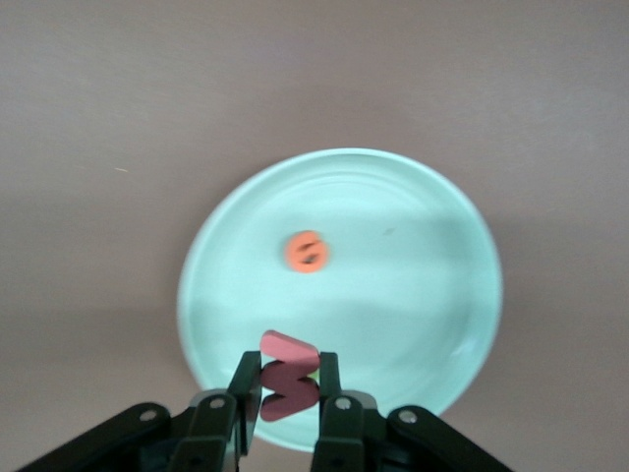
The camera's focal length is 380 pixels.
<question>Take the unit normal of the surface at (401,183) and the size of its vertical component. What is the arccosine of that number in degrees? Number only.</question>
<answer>34</answer>
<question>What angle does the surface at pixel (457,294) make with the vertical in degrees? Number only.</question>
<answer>66</answer>
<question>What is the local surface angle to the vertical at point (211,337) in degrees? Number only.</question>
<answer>48</answer>
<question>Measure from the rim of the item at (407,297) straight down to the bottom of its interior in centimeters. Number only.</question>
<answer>2.2</answer>
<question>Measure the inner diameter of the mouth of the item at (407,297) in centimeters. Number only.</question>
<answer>18.6</answer>
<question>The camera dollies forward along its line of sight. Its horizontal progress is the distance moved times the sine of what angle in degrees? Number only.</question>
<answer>12</answer>
